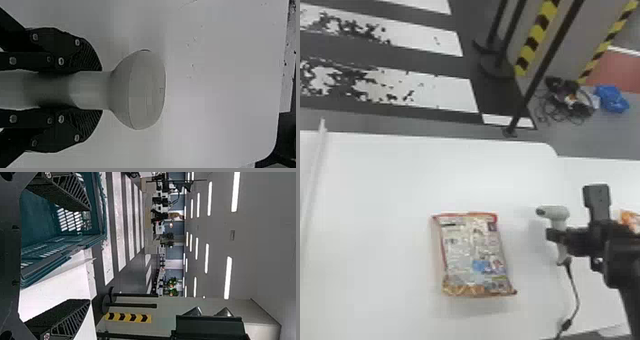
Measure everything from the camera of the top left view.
Measured from the camera, the surface at x=234, y=164 sits behind the surface at x=184, y=60 by 64 millimeters.
The distance of the surface at x=228, y=107 from the surface at x=198, y=68 is about 90 millimeters.
Looking through the camera, the surface at x=198, y=68 is about 289 millimeters away.
The depth at the surface at x=228, y=107 is 321 millimeters.
The surface at x=55, y=0 and the surface at x=266, y=40 differ in depth, and the closer of them is the surface at x=55, y=0.
